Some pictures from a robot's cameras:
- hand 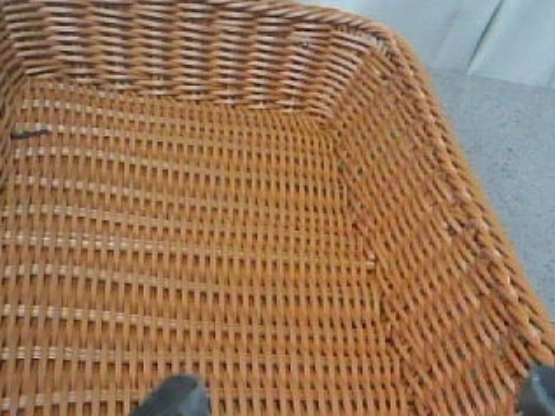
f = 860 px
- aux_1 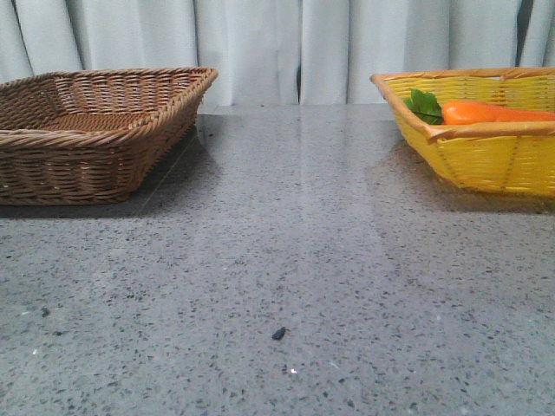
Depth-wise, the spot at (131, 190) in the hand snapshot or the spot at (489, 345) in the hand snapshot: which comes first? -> the spot at (489, 345) in the hand snapshot
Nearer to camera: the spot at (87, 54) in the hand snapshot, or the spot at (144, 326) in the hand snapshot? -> the spot at (144, 326) in the hand snapshot
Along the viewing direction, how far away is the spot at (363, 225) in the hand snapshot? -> 44.0 cm
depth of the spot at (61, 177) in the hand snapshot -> 41.8 cm
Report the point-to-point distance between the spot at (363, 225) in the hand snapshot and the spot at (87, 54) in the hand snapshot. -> 17.9 cm
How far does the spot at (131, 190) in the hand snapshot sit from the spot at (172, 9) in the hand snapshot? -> 12.0 cm
